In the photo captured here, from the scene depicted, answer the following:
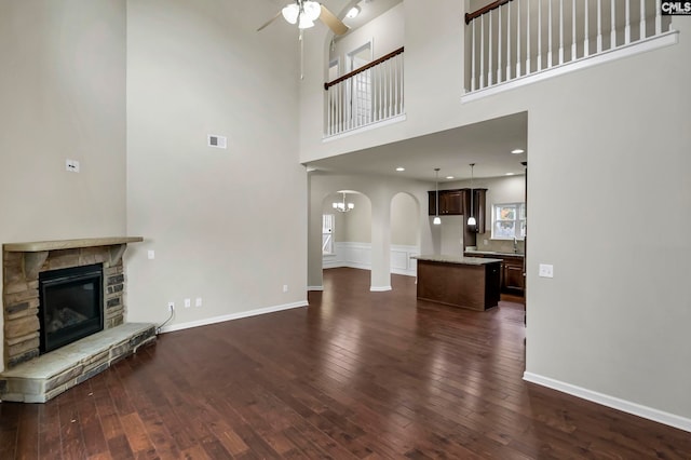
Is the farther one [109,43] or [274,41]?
[274,41]

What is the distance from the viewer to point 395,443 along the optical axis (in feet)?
7.84

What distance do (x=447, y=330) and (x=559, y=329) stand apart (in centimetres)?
195

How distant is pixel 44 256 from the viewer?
3307mm

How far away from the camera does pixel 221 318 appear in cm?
548

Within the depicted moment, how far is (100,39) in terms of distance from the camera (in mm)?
4137

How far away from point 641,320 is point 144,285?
5643 millimetres

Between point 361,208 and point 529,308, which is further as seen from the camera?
point 361,208

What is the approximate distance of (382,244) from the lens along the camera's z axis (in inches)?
310

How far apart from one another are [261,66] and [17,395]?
17.6ft

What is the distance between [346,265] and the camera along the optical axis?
1247 centimetres

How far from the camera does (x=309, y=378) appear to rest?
3426 mm

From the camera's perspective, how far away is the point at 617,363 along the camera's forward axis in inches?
113

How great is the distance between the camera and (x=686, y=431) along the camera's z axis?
2537mm

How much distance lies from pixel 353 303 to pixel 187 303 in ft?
9.90

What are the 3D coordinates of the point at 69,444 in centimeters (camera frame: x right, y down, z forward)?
(-196, 152, 240)

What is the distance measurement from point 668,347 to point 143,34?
6.75 meters

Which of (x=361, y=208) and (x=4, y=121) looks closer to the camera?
(x=4, y=121)

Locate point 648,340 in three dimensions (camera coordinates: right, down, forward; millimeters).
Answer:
(2445, 893, 2727)

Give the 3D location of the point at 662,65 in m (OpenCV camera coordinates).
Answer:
(2.45, -1.27, 2.61)

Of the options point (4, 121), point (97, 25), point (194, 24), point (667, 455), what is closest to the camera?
point (667, 455)

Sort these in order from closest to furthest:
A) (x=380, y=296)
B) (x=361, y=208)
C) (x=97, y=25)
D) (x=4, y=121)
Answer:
(x=4, y=121)
(x=97, y=25)
(x=380, y=296)
(x=361, y=208)

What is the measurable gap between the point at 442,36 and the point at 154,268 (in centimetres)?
489
